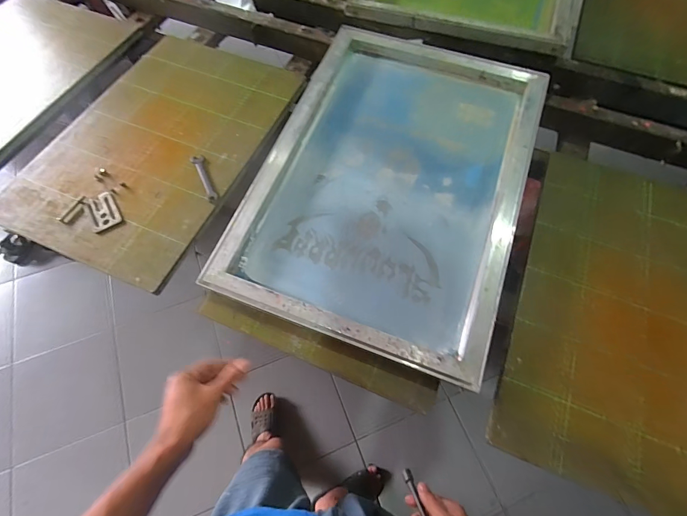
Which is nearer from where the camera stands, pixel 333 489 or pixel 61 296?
pixel 333 489

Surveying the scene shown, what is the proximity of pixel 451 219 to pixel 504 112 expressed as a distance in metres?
0.278

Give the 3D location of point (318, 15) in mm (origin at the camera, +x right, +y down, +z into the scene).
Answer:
(-68, -653, 910)

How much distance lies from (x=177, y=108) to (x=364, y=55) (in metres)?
0.434

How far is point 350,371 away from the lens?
1.719 ft

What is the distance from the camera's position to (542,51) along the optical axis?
0.724 m

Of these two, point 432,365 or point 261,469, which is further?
point 261,469

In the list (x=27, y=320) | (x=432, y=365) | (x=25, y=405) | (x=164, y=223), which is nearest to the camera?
(x=432, y=365)

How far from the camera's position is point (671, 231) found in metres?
0.603

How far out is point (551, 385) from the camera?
511mm

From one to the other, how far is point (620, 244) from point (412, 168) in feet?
1.306

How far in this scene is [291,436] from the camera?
132.2cm

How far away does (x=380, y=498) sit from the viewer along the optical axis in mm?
1170

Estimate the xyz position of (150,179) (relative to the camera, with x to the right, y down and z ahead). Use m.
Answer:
(-0.383, -0.156, 0.673)

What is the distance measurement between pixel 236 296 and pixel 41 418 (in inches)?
55.40

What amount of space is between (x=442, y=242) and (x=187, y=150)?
1.782ft

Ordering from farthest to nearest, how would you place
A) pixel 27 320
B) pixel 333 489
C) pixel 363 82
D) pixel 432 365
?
pixel 27 320 → pixel 333 489 → pixel 363 82 → pixel 432 365

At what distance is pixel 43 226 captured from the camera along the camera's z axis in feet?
2.038

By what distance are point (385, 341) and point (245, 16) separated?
0.850 metres

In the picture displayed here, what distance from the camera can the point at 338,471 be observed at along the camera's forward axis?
125.2 centimetres

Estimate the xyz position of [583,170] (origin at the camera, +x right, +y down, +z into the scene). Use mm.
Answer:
(511, -187, 713)

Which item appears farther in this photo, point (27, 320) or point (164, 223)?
point (27, 320)

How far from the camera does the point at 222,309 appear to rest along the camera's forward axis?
565mm
